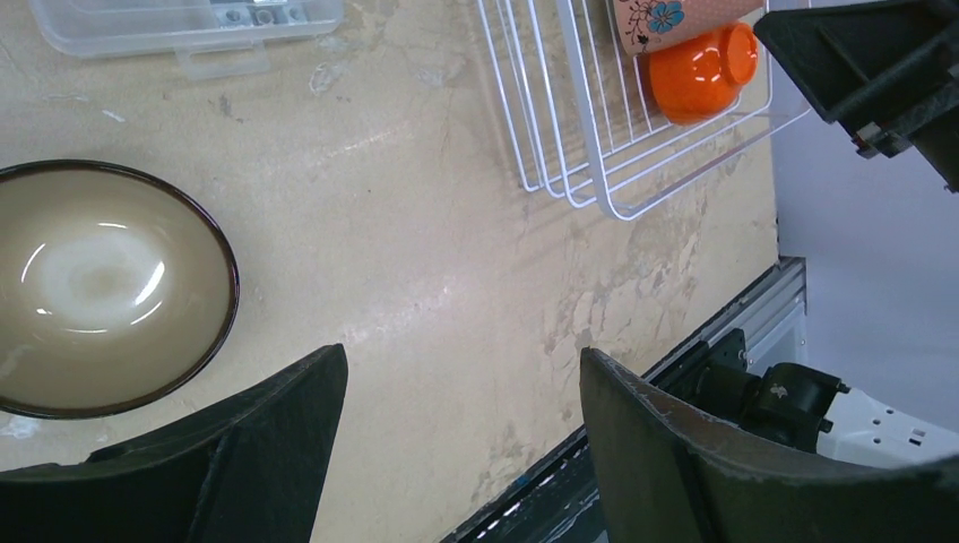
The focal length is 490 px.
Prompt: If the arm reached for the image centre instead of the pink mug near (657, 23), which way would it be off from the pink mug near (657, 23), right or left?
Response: left

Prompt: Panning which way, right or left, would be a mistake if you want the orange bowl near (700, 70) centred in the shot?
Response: left

